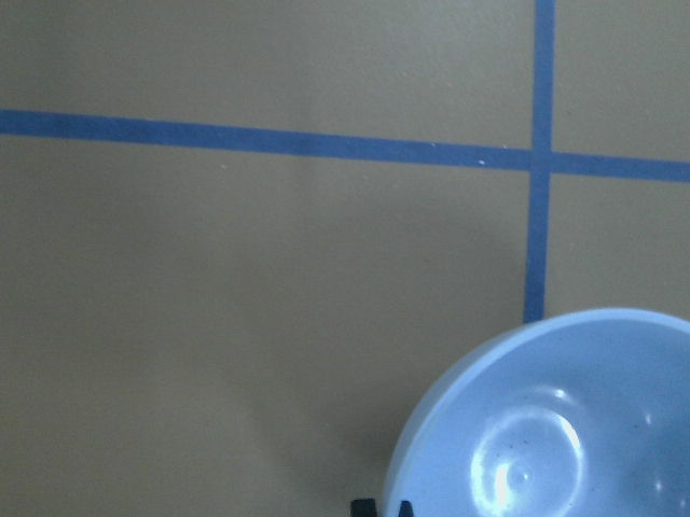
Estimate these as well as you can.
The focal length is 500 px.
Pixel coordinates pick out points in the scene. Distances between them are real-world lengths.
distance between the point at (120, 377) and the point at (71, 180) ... 0.081 m
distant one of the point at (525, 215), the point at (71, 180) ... the point at (525, 215)
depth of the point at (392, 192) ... 0.220 m
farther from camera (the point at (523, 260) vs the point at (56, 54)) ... the point at (523, 260)
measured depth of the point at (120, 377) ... 0.202 m
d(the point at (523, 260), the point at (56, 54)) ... 0.215 m
